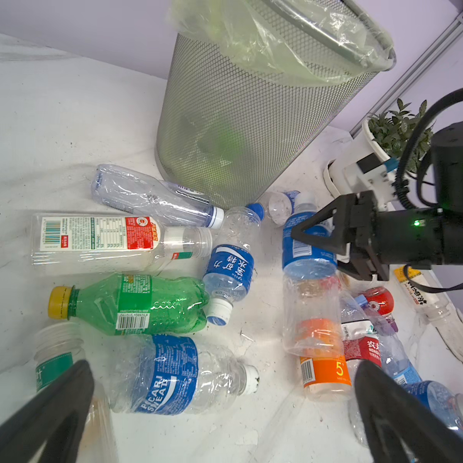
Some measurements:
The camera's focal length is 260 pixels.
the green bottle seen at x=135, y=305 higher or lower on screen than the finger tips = higher
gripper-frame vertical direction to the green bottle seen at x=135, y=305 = down
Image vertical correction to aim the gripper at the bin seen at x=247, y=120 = up
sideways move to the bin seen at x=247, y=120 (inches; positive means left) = -1
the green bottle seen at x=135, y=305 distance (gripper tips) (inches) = 8
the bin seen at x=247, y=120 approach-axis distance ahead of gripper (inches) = 10
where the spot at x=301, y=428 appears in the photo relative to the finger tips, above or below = below
